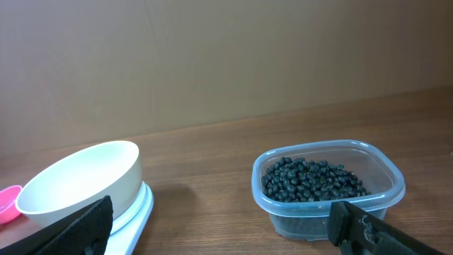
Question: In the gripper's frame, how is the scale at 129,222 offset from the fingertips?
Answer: In the end effector's frame, the offset from the fingertips to the scale at 129,222 is 135 millimetres to the left, 188 millimetres down and 166 millimetres forward.

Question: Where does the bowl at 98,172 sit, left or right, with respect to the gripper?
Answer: The answer is left.

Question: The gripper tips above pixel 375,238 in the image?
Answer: Yes.

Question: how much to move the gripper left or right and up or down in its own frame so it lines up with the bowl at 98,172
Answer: The alignment correction needed for the bowl at 98,172 in gripper coordinates is 226 millimetres to the left and 170 millimetres down.

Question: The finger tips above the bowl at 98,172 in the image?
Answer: No.

